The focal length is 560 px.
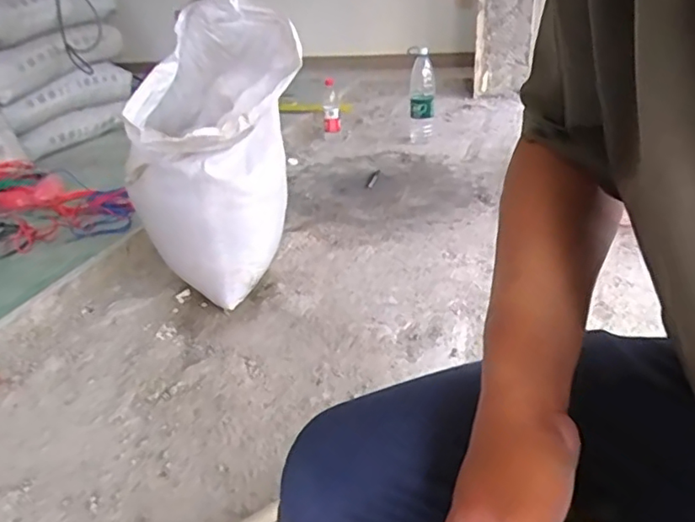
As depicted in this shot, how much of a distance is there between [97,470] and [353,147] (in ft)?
5.29

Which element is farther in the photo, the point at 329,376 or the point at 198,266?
the point at 198,266

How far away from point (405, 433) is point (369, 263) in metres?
0.85

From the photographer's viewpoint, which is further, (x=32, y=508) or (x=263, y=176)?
(x=263, y=176)

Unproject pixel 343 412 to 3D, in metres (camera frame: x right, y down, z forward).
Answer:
(-0.003, 0.123, 0.455)

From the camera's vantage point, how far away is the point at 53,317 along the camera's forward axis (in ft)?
3.54

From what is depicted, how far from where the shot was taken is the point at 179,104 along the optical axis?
3.487 feet

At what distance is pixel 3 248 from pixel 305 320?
769mm

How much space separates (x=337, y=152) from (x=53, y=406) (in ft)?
4.59

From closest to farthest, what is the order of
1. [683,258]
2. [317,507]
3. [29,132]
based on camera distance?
[683,258] < [317,507] < [29,132]

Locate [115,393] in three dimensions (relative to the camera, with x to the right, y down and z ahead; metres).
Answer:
(-0.371, 0.212, 0.889)

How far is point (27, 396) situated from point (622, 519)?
2.922ft

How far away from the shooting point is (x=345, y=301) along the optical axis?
108.4 centimetres

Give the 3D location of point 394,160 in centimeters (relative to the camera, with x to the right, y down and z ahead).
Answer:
(15.5, -32.9, 186.7)

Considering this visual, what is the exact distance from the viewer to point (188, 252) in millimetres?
1085

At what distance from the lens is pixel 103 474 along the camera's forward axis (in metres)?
0.73

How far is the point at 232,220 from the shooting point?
1095 millimetres

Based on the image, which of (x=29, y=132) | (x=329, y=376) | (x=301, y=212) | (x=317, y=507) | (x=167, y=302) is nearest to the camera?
(x=317, y=507)

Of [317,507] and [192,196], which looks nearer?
[317,507]

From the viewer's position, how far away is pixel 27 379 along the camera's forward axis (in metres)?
0.93

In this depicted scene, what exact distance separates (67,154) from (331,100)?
0.95 m

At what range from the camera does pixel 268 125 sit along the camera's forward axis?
1066mm

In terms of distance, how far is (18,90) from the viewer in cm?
160.4
